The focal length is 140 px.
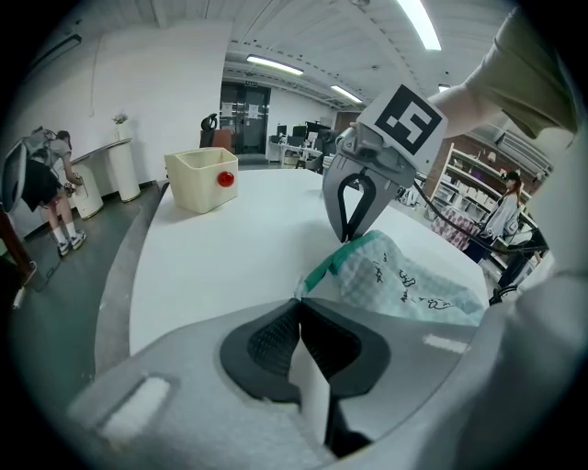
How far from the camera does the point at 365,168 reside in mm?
152

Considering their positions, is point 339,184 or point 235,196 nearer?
point 339,184

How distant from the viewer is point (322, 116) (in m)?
4.30

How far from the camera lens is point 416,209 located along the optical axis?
302.1cm

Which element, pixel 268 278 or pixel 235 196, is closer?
pixel 268 278

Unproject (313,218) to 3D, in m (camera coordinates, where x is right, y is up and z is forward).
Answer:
(0.034, 0.023, 0.263)

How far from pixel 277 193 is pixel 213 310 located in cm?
30.1

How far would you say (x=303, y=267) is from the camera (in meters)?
0.16

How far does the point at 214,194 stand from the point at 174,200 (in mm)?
131

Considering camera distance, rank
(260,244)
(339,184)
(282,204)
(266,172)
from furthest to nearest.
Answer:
(266,172)
(282,204)
(260,244)
(339,184)

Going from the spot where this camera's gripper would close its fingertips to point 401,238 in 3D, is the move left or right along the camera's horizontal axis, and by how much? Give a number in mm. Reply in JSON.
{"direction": "right", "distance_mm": 217}

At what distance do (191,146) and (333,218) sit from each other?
2.43 m

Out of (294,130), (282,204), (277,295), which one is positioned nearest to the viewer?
(277,295)

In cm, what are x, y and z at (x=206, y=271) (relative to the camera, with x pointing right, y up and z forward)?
(-10.0, -4.5, 13.6)

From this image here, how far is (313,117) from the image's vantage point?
165.67 inches

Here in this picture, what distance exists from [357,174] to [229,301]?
0.20m

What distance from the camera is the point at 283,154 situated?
3.83 meters

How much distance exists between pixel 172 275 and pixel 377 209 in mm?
259

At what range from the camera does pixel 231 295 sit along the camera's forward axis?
0.393 feet

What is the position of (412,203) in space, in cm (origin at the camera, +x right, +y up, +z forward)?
(321.7, 75.5, 311.1)

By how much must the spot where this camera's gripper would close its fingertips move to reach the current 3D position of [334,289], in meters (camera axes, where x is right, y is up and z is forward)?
(0.032, -0.007, 0.022)

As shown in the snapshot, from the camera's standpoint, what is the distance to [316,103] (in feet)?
12.66

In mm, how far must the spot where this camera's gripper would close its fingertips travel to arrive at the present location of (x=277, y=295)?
32

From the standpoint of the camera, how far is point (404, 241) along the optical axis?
24.1cm

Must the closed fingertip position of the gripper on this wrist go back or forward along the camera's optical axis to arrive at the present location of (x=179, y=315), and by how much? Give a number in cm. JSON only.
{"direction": "back", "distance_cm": 1.9}

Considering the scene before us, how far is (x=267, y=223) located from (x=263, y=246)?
0.188 ft

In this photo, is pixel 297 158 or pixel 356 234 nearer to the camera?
pixel 356 234
